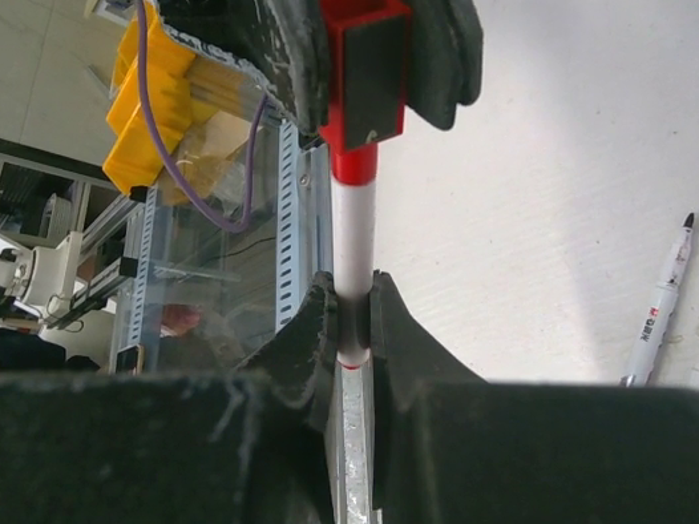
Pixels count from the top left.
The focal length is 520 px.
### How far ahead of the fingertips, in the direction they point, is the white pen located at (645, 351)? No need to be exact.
roughly 2 cm

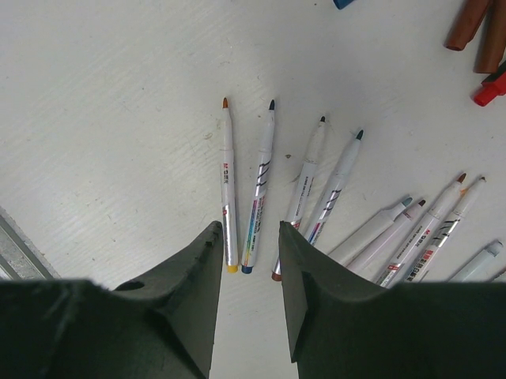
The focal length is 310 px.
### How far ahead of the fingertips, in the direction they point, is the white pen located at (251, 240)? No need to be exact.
roughly 4 cm

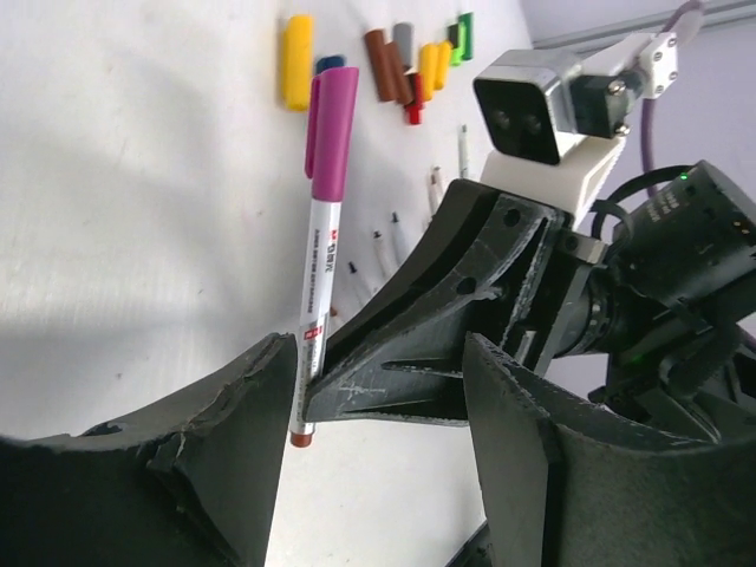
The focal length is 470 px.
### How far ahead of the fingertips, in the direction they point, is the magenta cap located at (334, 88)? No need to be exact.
roughly 5 cm

